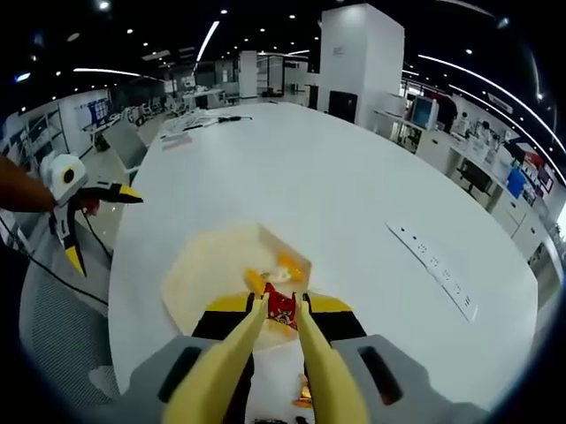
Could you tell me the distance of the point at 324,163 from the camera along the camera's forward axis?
567 mm

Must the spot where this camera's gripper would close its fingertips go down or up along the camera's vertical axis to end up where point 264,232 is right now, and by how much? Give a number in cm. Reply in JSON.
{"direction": "up", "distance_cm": 2.2}

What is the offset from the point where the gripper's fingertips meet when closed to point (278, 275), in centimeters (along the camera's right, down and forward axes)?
(-1.5, 3.1, 12.0)

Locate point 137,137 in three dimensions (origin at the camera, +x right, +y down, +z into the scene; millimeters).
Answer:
(-1260, -665, 1188)

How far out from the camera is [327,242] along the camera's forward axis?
32.8 centimetres

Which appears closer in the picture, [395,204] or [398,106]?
[395,204]

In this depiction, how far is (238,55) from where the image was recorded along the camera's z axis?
15.345 ft

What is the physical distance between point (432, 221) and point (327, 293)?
36.6 centimetres

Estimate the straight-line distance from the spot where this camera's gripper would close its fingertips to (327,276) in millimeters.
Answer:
165

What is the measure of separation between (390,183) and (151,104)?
756.1cm

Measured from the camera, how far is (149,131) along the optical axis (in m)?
4.011

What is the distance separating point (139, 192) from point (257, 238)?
417 millimetres

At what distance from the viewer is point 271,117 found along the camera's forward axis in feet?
3.455

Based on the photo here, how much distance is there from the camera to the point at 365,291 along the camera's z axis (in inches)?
9.87

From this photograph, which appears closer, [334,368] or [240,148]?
[334,368]

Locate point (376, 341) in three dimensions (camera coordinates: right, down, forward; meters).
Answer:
(0.037, 0.050, 0.052)

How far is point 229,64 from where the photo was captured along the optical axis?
4828 mm

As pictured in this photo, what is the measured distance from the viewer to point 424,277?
257mm

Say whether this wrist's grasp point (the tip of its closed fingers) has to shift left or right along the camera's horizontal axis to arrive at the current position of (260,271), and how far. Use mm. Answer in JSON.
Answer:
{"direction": "left", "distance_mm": 42}

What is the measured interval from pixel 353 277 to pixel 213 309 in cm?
25.0

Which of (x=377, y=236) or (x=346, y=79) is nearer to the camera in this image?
(x=377, y=236)

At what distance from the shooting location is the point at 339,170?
539 millimetres

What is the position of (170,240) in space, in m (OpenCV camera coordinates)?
(-0.216, 0.055, 0.317)

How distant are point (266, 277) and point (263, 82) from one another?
23.199 ft

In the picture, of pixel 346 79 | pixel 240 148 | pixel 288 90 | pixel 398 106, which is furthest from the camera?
pixel 288 90

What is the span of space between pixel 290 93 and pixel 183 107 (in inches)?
143.49

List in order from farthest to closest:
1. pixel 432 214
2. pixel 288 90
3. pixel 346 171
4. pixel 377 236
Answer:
1. pixel 288 90
2. pixel 346 171
3. pixel 432 214
4. pixel 377 236
